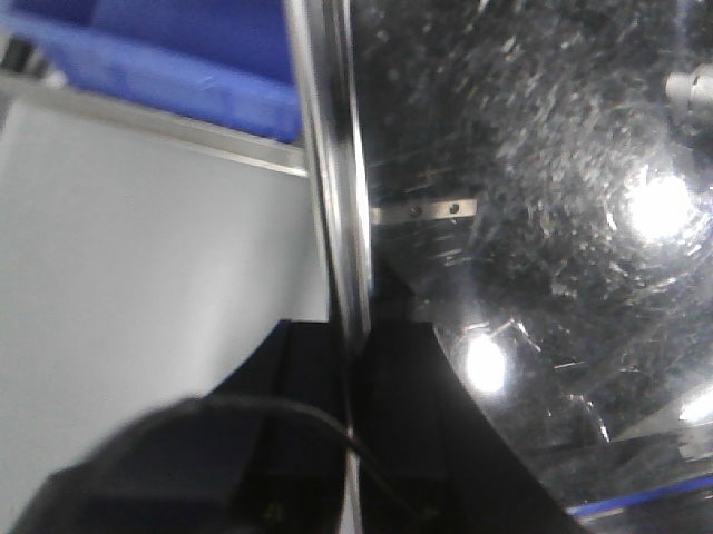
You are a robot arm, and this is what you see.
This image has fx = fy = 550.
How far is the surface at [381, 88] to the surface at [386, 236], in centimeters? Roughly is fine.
4
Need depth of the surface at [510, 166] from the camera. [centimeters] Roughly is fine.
15
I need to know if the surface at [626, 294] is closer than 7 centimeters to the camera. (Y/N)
N
